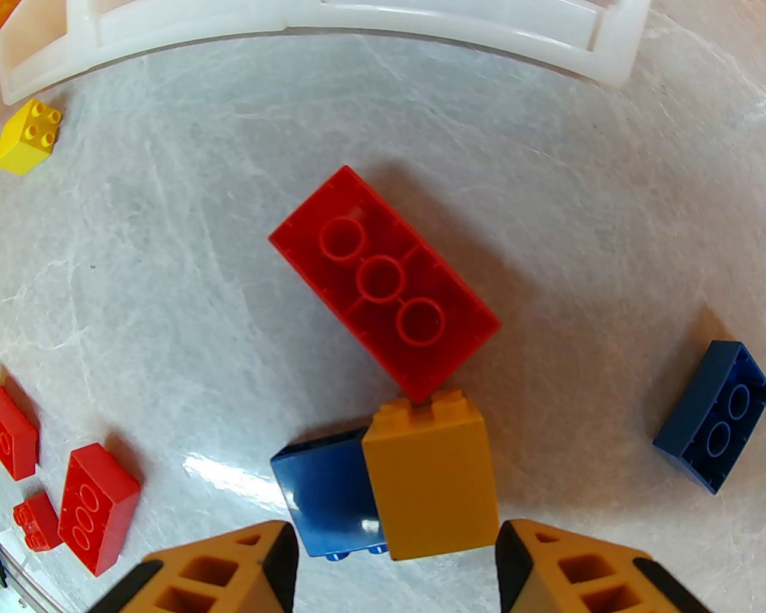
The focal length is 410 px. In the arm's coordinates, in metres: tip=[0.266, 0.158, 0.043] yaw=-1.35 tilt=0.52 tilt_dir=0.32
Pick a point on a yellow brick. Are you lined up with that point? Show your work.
Yellow brick: pixel (429, 479)
Spot straight below the gripper: (396, 514)
Gap right in the picture ≈ 0.008 m
Gap up in the picture ≈ 0.010 m
Picture right, in the arm's axes = (cos(yaw), sin(yaw)) = (cos(-1.35), sin(-1.35)) = (0.219, -0.976)
Picture up, in the arm's axes = (-sin(yaw), cos(yaw)) = (0.976, 0.219)
Move = gap right · picture right + gap up · picture up = 0.008 · (0.219, -0.976) + 0.010 · (0.976, 0.219) = (0.012, -0.006) m
Target = tip + move = (0.266, 0.158) + (0.012, -0.006) = (0.278, 0.152) m
Length of the move = √(0.012² + (-0.006)²) = 0.013 m
Lined up (within 0.02 m)? 0.013 < 0.02, so yes
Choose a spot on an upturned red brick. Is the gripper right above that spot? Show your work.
Upturned red brick: pixel (384, 282)
Spot straight below the gripper: (396, 514)
Gap right in the picture ≈ -0.002 m
Gap up in the picture ≈ 0.063 m
Picture right, in the arm's axes = (cos(yaw), sin(yaw)) = (cos(-1.35), sin(-1.35)) = (0.219, -0.976)
Picture up, in the arm's axes = (-sin(yaw), cos(yaw)) = (0.976, 0.219)
Move = gap right · picture right + gap up · picture up = -0.002 · (0.219, -0.976) + 0.063 · (0.976, 0.219) = (0.061, 0.016) m
Target = tip + move = (0.266, 0.158) + (0.061, 0.016) = (0.327, 0.174) m
Length of the move = √(0.061² + 0.016²) = 0.063 m
Lined up (within 0.02 m)? 0.063 ≥ 0.02, so no
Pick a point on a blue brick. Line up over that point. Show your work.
Blue brick: pixel (325, 496)
Spot straight below the gripper: (396, 514)
Gap right in the picture ≈ -0.022 m
Gap up in the picture ≈ -0.002 m
Picture right, in the arm's axes = (cos(yaw), sin(yaw)) = (cos(-1.35), sin(-1.35)) = (0.219, -0.976)
Picture up, in the arm's axes = (-sin(yaw), cos(yaw)) = (0.976, 0.219)
Move = gap right · picture right + gap up · picture up = -0.022 · (0.219, -0.976) + (-0.002) · (0.976, 0.219) = (-0.007, 0.021) m
Target = tip + move = (0.266, 0.158) + (-0.007, 0.021) = (0.259, 0.179) m
Length of the move = √((-0.007)² + 0.021²) = 0.022 m
Lined up to begin with (within 0.02 m)? 0.022 ≥ 0.02, so no
